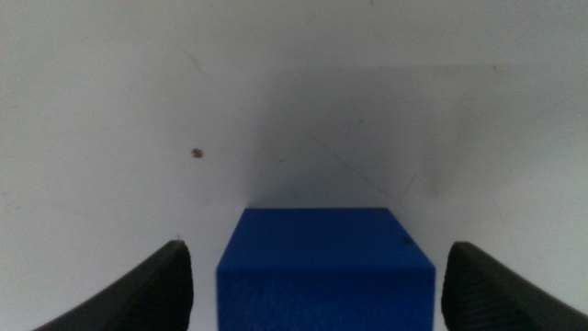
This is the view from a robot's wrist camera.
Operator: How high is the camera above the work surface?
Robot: About 6 in
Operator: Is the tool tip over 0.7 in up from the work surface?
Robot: Yes
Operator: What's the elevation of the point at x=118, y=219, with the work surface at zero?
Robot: About 0 in
